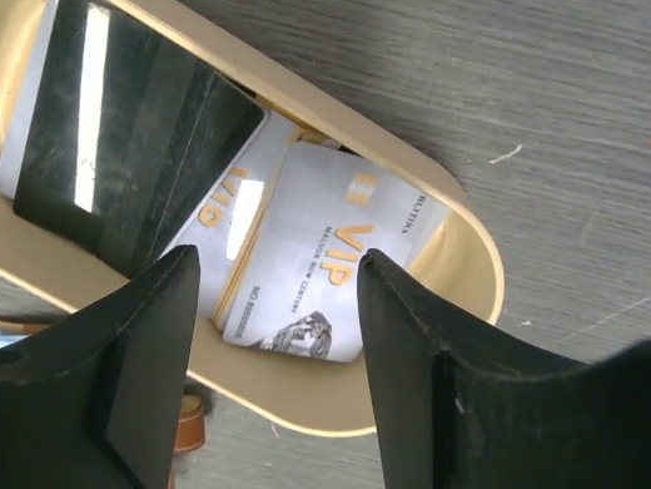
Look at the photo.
lateral move to align with the oval tan tray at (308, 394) - 1.2 cm right
